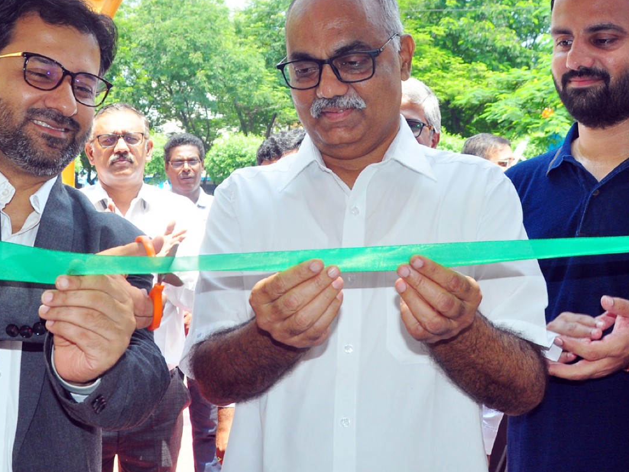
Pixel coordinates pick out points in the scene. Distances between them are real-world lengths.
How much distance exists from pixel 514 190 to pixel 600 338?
0.42 meters

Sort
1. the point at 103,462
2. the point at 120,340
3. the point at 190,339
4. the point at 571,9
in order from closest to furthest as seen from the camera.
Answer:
the point at 120,340
the point at 190,339
the point at 571,9
the point at 103,462

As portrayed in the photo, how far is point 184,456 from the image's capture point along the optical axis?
7.28m

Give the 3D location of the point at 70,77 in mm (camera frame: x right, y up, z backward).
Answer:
(-638, 415, -2179)

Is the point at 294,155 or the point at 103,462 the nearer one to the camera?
the point at 294,155

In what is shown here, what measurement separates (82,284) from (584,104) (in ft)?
5.27

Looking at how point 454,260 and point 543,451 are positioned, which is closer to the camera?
point 454,260

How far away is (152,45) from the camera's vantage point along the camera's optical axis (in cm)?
4231

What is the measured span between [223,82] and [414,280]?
41.3 meters

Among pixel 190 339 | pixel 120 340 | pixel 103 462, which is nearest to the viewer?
pixel 120 340

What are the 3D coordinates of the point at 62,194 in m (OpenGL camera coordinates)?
(-0.66, 0.11, -2.20)

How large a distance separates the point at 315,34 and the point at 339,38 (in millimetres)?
62

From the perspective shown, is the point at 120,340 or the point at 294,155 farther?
the point at 294,155

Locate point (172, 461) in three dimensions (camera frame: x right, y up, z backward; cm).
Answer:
(-70, -110, -419)

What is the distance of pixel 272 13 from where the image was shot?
4554cm

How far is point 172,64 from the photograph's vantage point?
42.2 meters

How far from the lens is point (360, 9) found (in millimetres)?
2147

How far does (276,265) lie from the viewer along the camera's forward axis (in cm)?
179

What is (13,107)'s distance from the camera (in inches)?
83.0

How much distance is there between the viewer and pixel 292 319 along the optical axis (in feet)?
5.60

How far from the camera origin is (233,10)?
151ft

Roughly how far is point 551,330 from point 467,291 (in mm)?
533

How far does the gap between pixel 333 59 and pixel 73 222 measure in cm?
77
